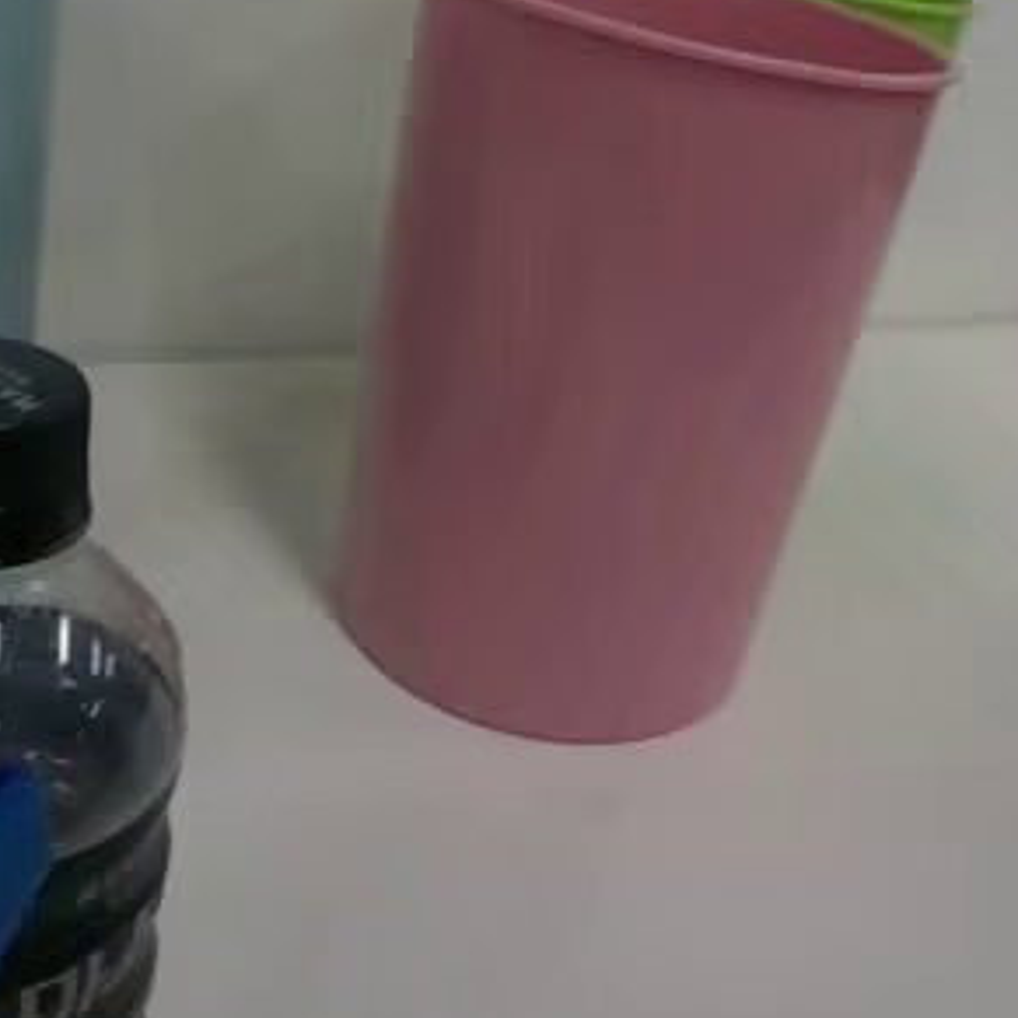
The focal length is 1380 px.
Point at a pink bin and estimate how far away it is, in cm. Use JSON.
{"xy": [613, 348], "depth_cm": 37.5}
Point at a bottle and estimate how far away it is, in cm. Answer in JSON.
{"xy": [85, 914], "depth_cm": 21.4}
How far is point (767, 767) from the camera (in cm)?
43.9
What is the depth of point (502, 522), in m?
0.404
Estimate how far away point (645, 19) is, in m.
0.487
